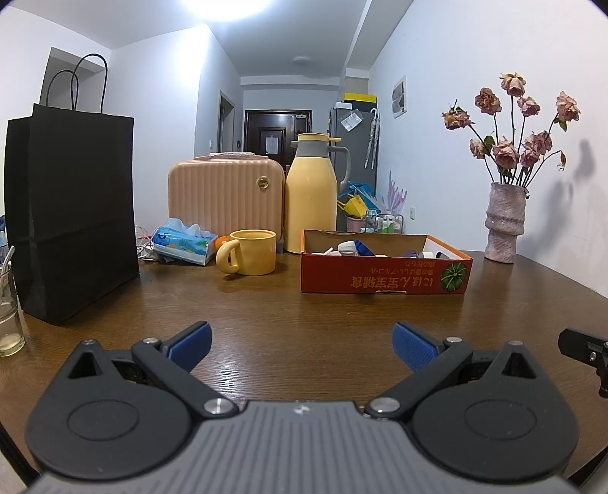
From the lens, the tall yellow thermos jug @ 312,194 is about 696 millimeters away.
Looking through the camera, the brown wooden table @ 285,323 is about 387 millimeters away.
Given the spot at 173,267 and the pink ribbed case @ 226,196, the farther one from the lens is the pink ribbed case @ 226,196.
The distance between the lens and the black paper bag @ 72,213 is 329 millimeters.
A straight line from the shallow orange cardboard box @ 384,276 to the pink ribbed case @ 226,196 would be 430 millimeters long.
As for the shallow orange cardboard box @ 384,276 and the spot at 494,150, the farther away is the spot at 494,150.
